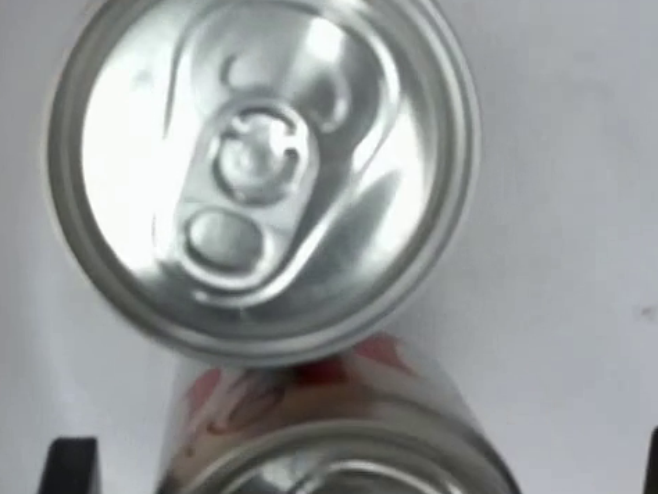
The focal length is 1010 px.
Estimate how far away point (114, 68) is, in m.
0.124
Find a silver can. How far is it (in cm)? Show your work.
Position in the image: (268, 131)
Edge pixels: (76, 44), (447, 240)
Apparent span = √((447 - 76)² + (240 - 44)²) = 420 px
Real span ≈ 5.1 cm
Distance from the camera = focal length × real span / apparent span = 1010 × 5.1 / 420 = 12.3 cm
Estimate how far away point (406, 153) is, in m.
0.124
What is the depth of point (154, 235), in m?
0.129
